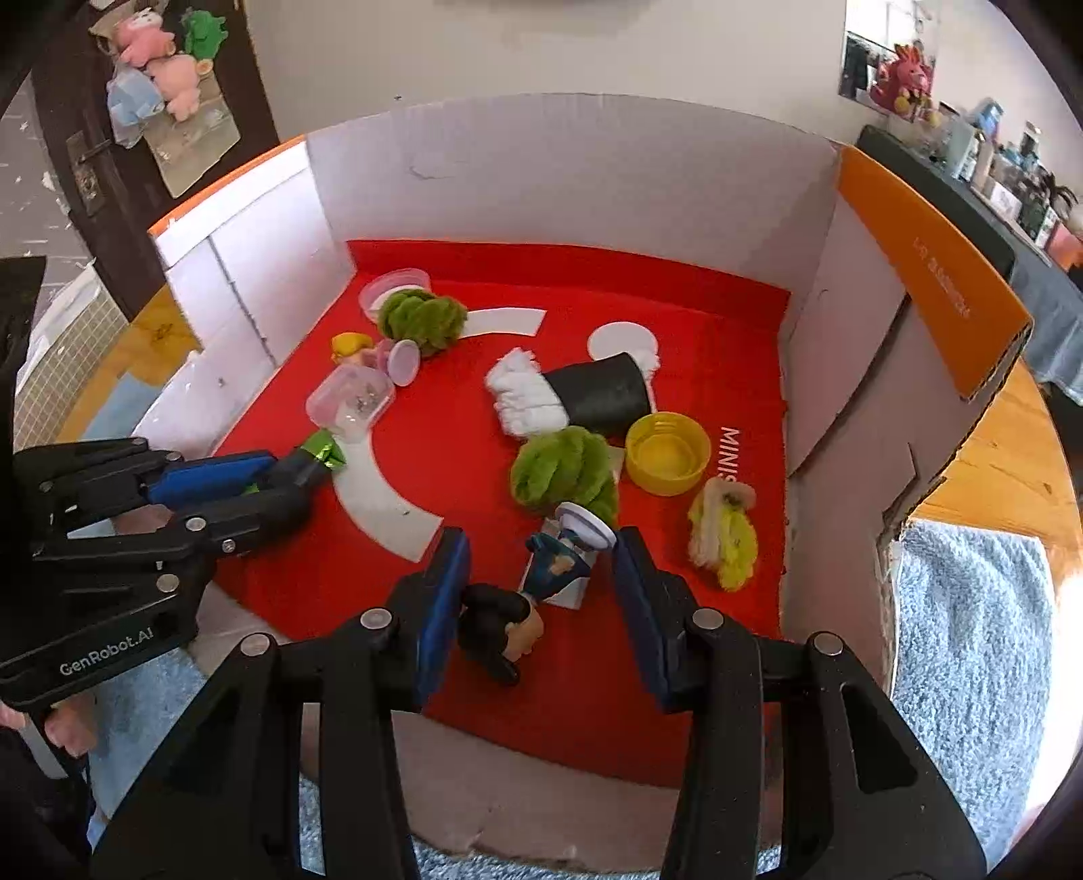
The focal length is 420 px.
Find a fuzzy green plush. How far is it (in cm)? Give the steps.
Pixel: (566, 466)
Edges: (516, 458), (614, 480)
Apparent size = √((614 - 516)² + (480 - 458)²) = 100 px
True size ≈ 3.2 cm
Distance from the camera = focal length × true size / apparent size = 420 × 3.2 / 100 = 13.4 cm
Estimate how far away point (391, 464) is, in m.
0.159
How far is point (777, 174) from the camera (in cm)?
12.6
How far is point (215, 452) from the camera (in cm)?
16.9
